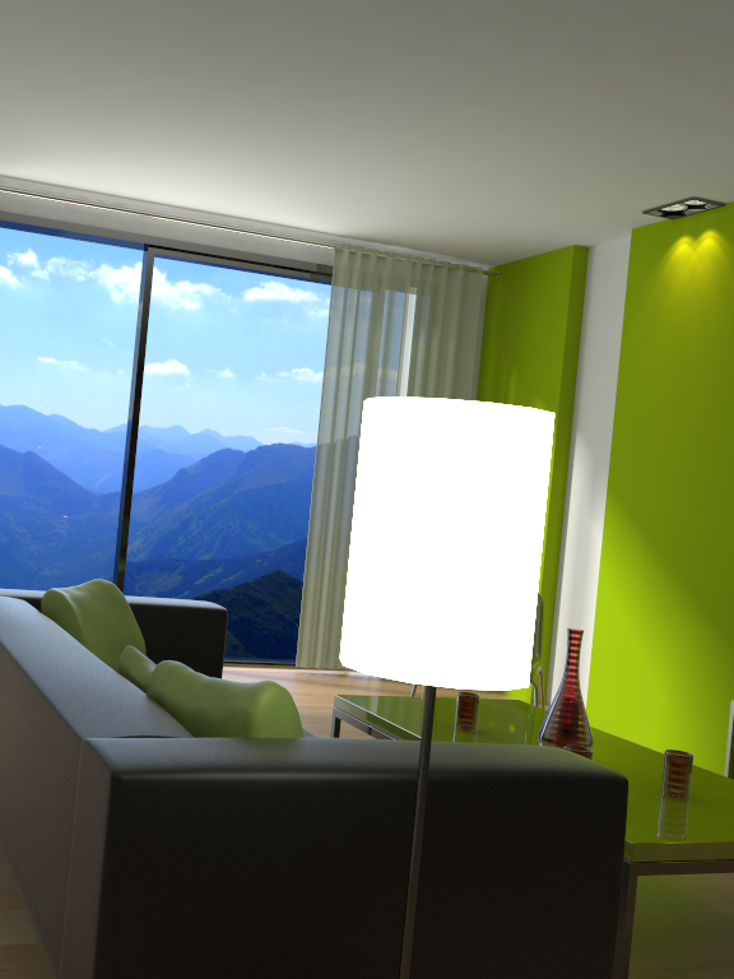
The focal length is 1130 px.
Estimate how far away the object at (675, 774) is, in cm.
316.0
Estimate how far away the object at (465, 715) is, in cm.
381.2
